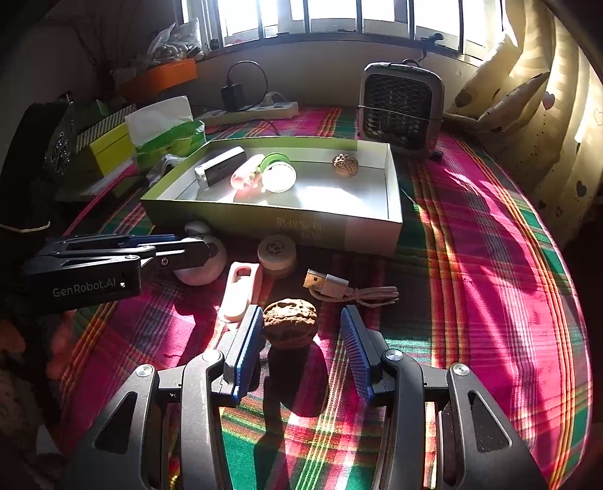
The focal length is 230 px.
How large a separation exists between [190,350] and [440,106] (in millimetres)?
358

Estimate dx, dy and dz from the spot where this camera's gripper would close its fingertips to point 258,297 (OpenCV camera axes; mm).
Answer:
(-28, -8, 17)

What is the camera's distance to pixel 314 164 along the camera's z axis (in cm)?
27.1

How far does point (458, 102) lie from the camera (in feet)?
1.18

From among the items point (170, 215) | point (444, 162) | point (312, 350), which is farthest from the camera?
point (444, 162)

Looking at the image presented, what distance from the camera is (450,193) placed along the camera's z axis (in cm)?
22.5

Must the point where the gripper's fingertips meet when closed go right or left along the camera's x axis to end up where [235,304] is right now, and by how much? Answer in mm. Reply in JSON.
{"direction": "left", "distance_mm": 38}

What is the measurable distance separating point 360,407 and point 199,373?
0.09m

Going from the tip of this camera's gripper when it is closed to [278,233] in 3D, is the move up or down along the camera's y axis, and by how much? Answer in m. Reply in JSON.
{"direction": "up", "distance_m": 0.051}

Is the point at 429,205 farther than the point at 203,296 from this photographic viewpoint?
Yes

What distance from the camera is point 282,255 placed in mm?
155

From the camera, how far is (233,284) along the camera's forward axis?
13.8cm

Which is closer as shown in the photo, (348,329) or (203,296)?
(348,329)

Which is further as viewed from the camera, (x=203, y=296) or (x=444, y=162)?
(x=444, y=162)

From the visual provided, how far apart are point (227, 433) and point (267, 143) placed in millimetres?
297

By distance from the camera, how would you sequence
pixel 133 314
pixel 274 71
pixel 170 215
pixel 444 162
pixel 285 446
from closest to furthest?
pixel 285 446, pixel 133 314, pixel 170 215, pixel 444 162, pixel 274 71

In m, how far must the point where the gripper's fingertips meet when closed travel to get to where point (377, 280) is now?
0.06

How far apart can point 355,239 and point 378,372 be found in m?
0.10

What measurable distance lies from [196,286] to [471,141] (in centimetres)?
57.9

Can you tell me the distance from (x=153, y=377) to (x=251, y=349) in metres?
0.04

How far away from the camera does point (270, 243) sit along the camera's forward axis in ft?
0.54

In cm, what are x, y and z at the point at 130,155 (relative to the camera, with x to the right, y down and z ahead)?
(-44.5, -25.9, 45.2)

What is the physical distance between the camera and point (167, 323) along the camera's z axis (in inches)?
5.64

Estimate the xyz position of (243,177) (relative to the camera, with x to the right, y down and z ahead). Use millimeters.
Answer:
(-58, -78, 228)

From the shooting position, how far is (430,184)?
237 millimetres

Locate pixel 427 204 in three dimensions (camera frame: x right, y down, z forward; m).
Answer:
(0.133, -0.051, 0.212)

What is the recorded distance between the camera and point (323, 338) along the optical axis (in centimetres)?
13.2
